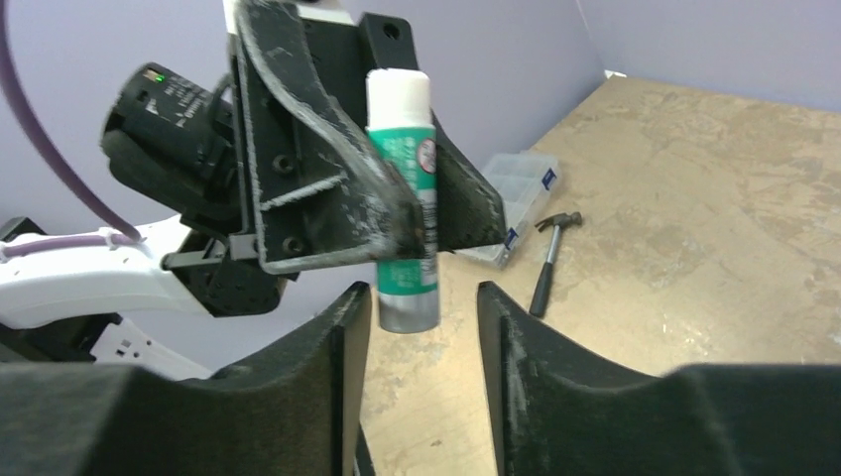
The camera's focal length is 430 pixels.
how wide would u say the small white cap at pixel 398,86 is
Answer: About 1.8 cm across.
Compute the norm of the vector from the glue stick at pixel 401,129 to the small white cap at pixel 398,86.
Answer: I get 1.2 cm.
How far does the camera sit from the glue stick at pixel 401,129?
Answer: 11.8 cm.
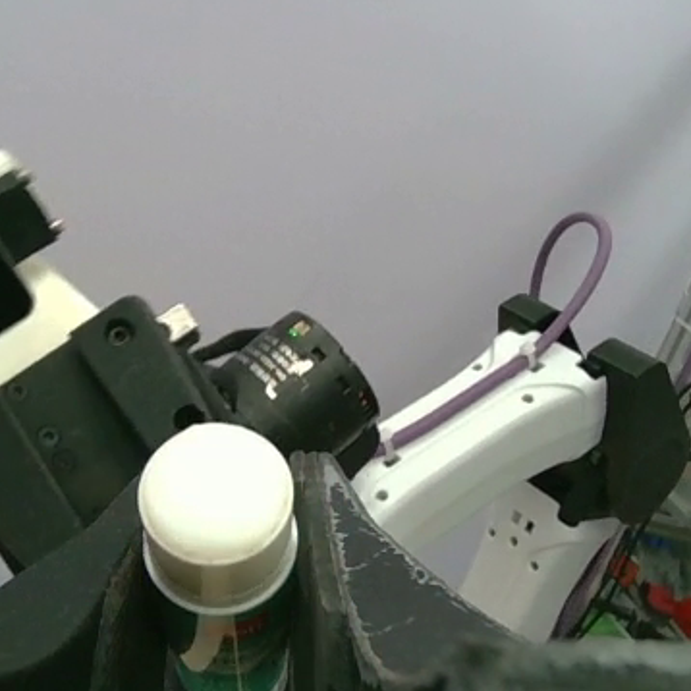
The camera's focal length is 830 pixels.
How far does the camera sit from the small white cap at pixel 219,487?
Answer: 9.7 cm.
